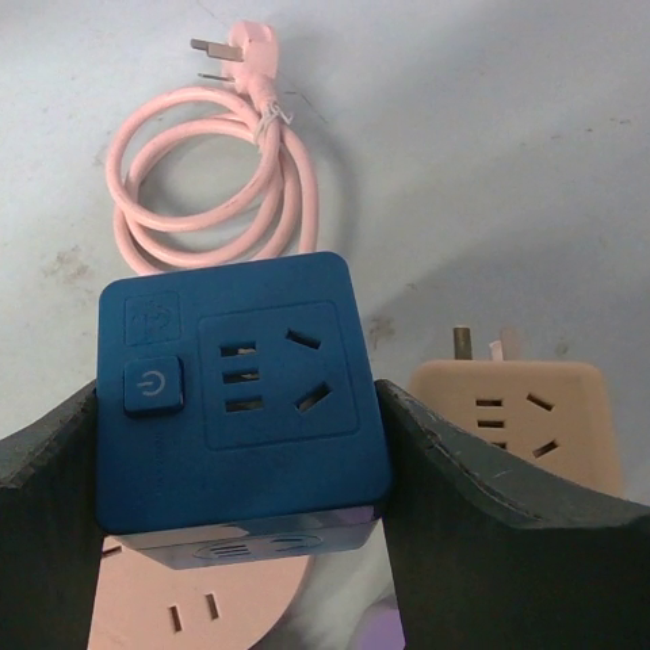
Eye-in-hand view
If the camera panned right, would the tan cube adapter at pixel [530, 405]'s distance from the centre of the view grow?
No.
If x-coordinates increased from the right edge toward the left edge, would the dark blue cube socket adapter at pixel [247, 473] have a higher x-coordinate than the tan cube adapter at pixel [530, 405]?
Yes.
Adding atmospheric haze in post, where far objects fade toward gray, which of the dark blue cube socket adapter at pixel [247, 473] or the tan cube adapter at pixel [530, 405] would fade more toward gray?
The tan cube adapter.
